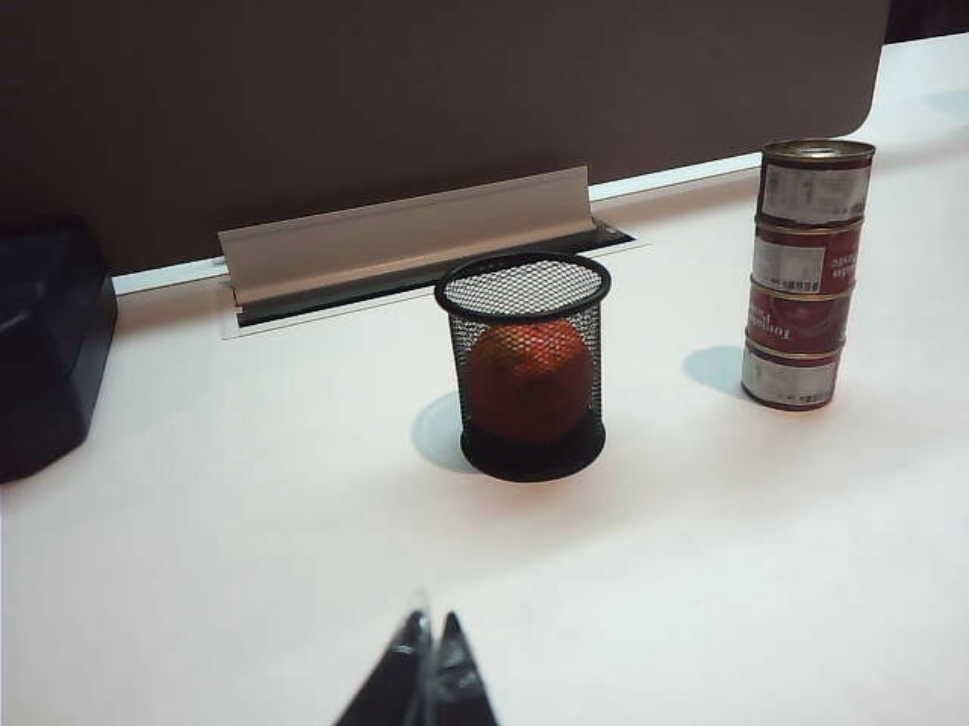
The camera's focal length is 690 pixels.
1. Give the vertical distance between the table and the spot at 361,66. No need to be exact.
7 inches
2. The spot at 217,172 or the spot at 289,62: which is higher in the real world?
The spot at 289,62
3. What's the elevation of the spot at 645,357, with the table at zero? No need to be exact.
0 inches
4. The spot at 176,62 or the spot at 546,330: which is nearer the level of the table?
The spot at 546,330
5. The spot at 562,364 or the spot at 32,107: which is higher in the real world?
The spot at 32,107
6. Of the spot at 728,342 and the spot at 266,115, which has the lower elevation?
The spot at 728,342
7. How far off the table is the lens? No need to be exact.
9 inches
